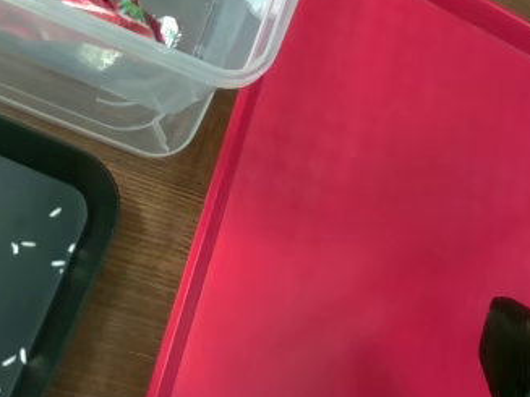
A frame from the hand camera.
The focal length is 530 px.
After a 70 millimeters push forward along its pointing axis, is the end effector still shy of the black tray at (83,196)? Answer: Yes
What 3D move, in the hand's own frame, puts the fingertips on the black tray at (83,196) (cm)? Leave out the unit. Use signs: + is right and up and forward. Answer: [-7, -7, 15]
